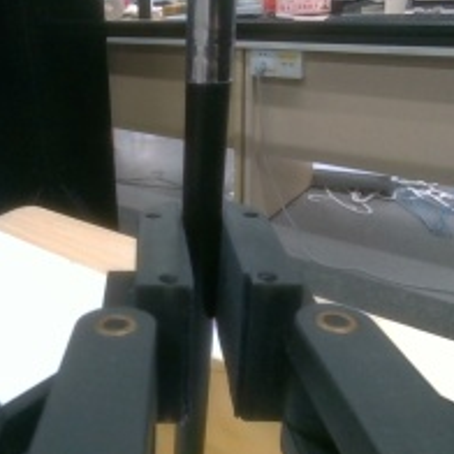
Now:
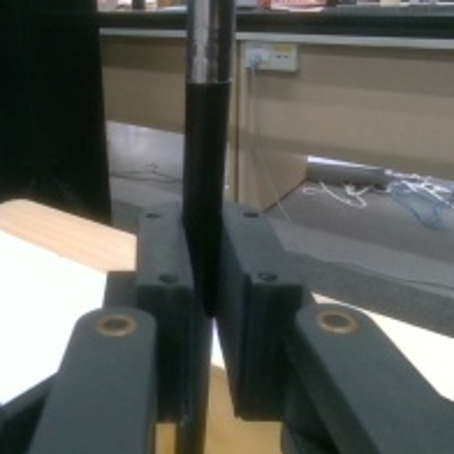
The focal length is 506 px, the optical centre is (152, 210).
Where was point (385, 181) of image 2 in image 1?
[391, 188]
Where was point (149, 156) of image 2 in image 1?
[154, 163]
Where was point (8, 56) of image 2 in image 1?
[16, 65]
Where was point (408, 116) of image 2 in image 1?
[413, 123]
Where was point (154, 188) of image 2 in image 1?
[159, 195]
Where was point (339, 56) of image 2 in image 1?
[344, 64]
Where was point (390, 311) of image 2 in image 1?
[395, 317]
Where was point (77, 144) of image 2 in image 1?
[84, 151]
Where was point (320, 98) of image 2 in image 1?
[325, 105]
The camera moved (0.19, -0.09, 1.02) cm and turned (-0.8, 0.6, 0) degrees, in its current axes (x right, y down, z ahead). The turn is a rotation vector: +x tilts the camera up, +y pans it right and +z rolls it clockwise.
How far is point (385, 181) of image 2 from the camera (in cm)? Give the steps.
In image 1: (391, 188)
Lens distortion: small
Without the rotation = (391, 188) rotated by (0.8, -0.6, 0) degrees = (385, 181)
Shift in x = 385 - 385 = 0 px, too small to triangulate
Depth ≈ 198.7 cm
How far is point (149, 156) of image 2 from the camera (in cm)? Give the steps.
In image 1: (154, 163)
Lens distortion: small
Without the rotation = (154, 163) rotated by (0.8, -0.6, 0) degrees = (149, 156)
Shift in x = 149 - 149 = 0 px, too small to triangulate
Depth ≈ 237.0 cm
